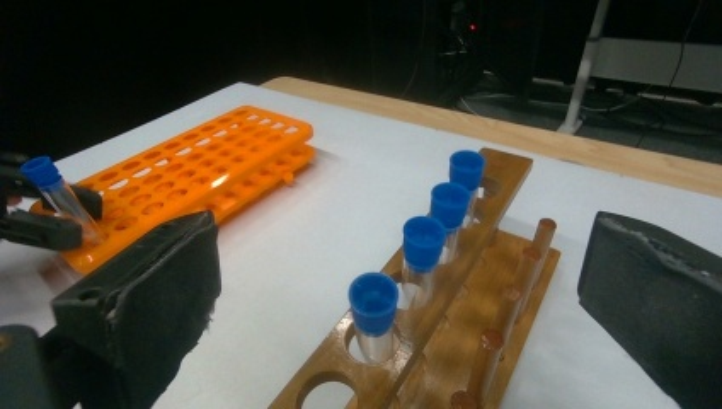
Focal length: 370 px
Suppose the image is mirrored across its horizontal midline. Is the blue-capped test tube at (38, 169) then left or right of centre?
left
With pixel x growing to the right, is the x of the blue cap at (372, 290) minus the x of the blue-capped test tube positive or negative?
positive
Is the sign of range_to(the blue cap at (372, 290)) minus range_to(the blue-capped test tube) negative or positive?
negative
Viewed in portrait after an anticlockwise quarter-turn, does the orange rack at (208, 171) lie toward the bottom or top?
bottom
With columns numbered from the left edge, is the column shift that would bring the orange rack at (208, 171) to the centre negative or positive?
positive
Which of the blue-capped test tube or the blue cap at (372, 290) could the wrist camera touch with a longer straight move?
the blue-capped test tube
